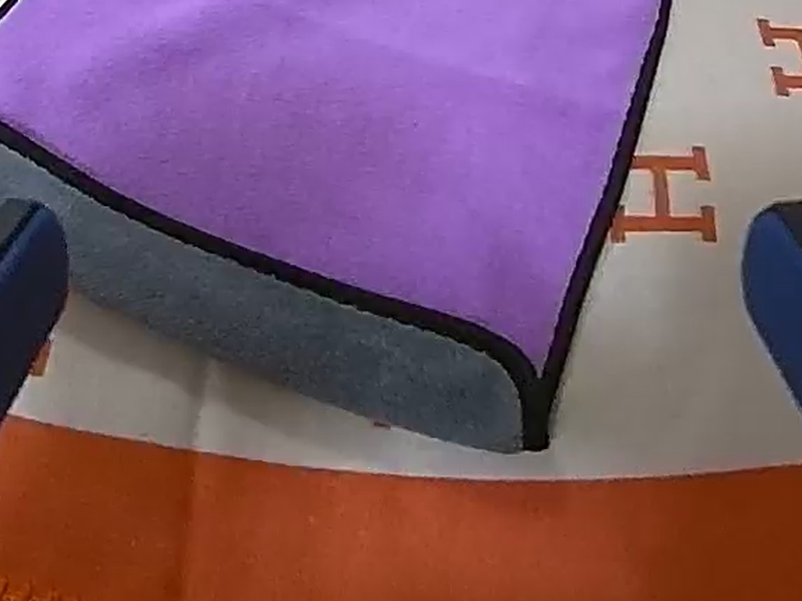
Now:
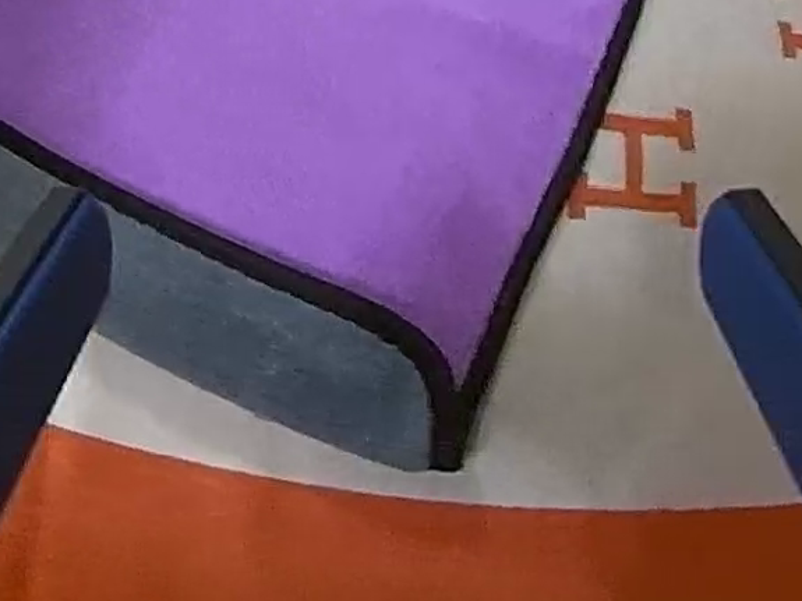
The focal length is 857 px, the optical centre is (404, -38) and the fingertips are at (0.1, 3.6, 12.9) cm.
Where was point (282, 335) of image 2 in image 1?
[391, 352]
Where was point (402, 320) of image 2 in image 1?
[489, 332]
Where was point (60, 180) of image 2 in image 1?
[186, 242]
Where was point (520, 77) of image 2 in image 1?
[559, 130]
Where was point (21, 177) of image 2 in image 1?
[152, 244]
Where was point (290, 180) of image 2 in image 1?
[380, 228]
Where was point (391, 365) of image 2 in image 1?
[483, 369]
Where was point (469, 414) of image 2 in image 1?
[548, 404]
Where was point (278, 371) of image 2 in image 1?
[391, 382]
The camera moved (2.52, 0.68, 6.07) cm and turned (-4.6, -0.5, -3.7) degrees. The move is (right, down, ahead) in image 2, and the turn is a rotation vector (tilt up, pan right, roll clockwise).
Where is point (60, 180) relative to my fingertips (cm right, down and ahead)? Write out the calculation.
Match in image 1: (186, 242)
Lens distortion: too large to triangulate
Depth ~ 25.5 cm
Right of the camera ~ -11.1 cm
Down from the camera ~ 7.1 cm
Offset = (right, down, depth) - fingertips = (-11.1, 7.1, 25.5) - (0.1, 3.6, 12.9) = (-11.2, 3.5, 12.6) cm
Is that point where the fingertips would close? no
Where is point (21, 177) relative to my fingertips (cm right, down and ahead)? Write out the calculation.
Match in image 1: (152, 244)
Lens distortion: too large to triangulate
Depth ~ 25.1 cm
Right of the camera ~ -12.4 cm
Down from the camera ~ 7.0 cm
Offset = (right, down, depth) - fingertips = (-12.4, 7.0, 25.1) - (0.1, 3.6, 12.9) = (-12.5, 3.4, 12.2) cm
Is that point where the fingertips would close? no
